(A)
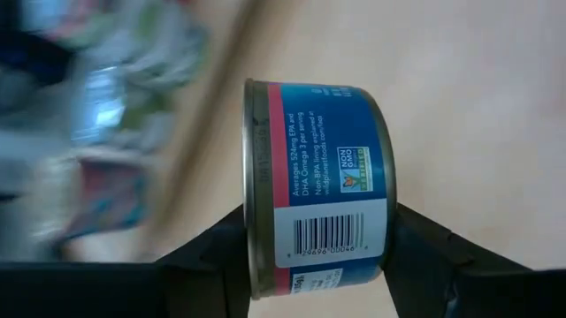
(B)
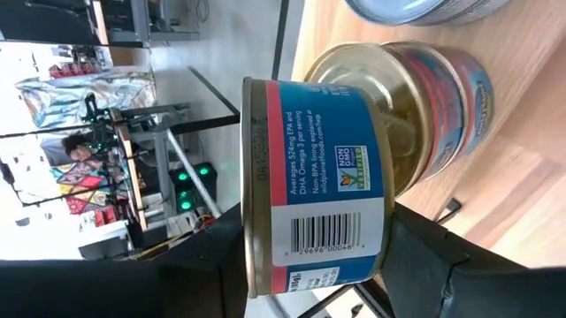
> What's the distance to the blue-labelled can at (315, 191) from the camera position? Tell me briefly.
8.2 cm or so.
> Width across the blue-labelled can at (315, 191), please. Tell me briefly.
About 4.4 cm.
